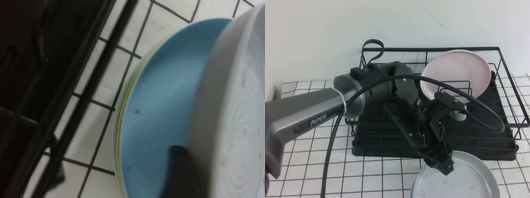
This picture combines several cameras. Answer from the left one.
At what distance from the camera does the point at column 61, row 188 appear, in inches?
7.6 inches
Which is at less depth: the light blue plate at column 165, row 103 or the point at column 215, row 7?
the light blue plate at column 165, row 103
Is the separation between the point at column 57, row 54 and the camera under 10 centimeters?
no
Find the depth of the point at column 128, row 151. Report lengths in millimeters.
193 millimeters
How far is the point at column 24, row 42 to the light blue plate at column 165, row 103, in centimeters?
11.8 centimeters
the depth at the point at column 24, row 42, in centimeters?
18.6 centimeters
